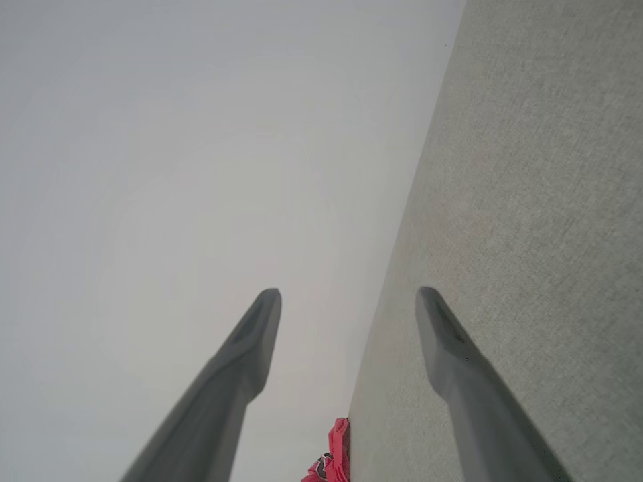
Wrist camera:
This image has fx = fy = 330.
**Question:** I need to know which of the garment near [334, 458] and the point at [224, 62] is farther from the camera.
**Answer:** the garment near [334, 458]

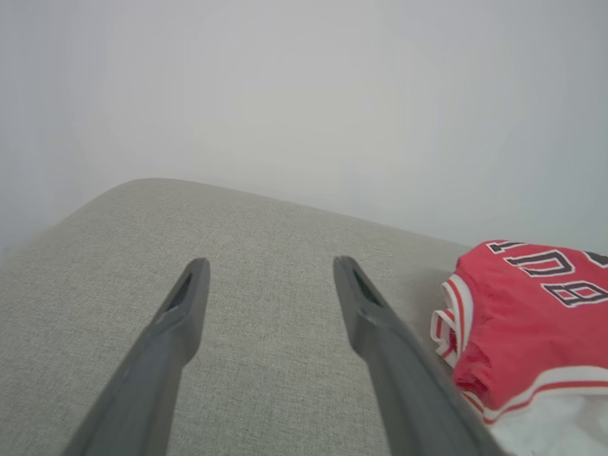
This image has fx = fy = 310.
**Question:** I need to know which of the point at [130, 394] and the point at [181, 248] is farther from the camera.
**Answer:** the point at [181, 248]

